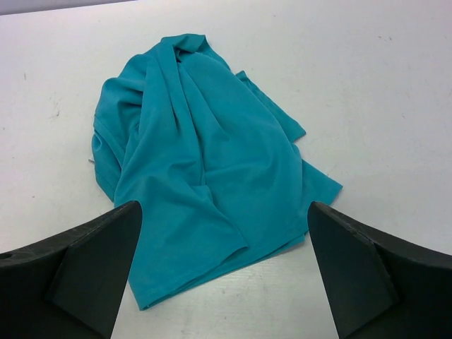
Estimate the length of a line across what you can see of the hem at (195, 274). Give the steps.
True span ≈ 14.0 cm
Opposite edges: (138, 305), (248, 246)
Apparent span = sqrt((248 - 138)^2 + (305 - 246)^2) = 125 px
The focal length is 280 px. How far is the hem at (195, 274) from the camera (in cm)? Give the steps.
Distance from the camera = focal length * true span / apparent span = 280 * 14.0 / 125 = 31.4 cm
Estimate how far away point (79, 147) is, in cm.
42.9
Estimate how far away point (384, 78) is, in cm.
40.8
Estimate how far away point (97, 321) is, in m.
0.100
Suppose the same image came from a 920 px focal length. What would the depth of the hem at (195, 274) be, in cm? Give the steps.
Distance from the camera = focal length * true span / apparent span = 920 * 14.0 / 125 = 103.0 cm
